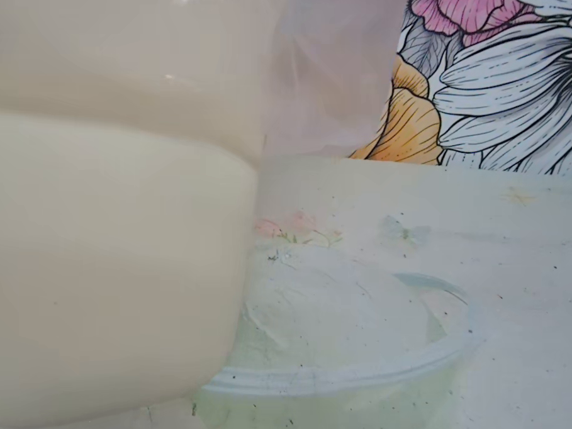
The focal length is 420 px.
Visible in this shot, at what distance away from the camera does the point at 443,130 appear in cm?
52.6

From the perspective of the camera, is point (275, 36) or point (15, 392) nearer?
point (275, 36)

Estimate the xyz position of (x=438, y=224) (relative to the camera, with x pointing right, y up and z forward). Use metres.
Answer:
(0.139, -0.010, 0.437)

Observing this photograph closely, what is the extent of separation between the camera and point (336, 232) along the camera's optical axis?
0.41 m

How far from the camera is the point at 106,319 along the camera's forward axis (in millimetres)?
177

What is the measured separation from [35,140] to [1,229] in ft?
0.12

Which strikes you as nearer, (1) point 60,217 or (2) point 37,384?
(1) point 60,217

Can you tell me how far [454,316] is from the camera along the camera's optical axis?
34.5 centimetres

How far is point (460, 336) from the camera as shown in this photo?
1.081ft

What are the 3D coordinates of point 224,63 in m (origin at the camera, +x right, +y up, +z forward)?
(-0.018, 0.039, 0.119)

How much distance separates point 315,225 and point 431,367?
0.16m

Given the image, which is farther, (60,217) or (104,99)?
(60,217)

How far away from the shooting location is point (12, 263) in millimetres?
141

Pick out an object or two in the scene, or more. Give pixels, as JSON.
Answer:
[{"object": "clear bowl", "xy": [323, 416]}]

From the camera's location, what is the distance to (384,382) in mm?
288

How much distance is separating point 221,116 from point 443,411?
0.767 feet

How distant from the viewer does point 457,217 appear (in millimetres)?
451

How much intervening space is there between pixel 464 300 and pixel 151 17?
327mm
